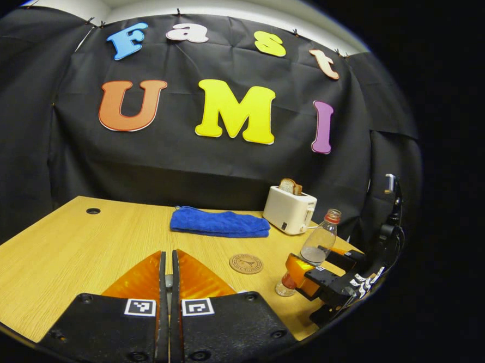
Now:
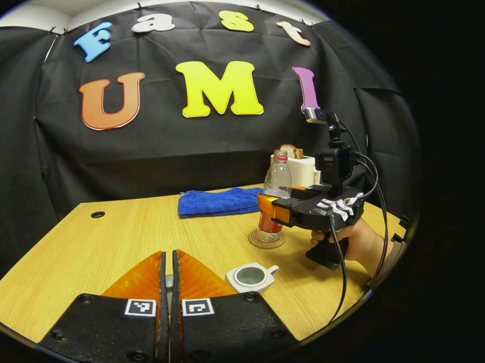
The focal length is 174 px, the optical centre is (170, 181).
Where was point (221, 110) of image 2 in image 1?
[233, 134]
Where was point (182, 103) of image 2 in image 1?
[197, 120]
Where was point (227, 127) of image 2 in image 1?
[235, 151]
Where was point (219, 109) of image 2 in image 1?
[231, 132]
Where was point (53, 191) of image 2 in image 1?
[54, 179]
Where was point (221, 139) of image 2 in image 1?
[227, 161]
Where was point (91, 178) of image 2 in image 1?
[94, 175]
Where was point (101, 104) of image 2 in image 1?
[119, 105]
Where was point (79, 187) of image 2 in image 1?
[81, 181]
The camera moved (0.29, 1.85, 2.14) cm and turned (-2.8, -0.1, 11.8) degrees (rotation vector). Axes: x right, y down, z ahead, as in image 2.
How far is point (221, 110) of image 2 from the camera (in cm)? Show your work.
Match in image 1: (233, 134)
Lens distortion: too large to triangulate
Depth by eye ≈ 58.6 cm
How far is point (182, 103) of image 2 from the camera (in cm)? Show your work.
Match in image 1: (197, 120)
Lens distortion: too large to triangulate
Depth by eye ≈ 59.5 cm
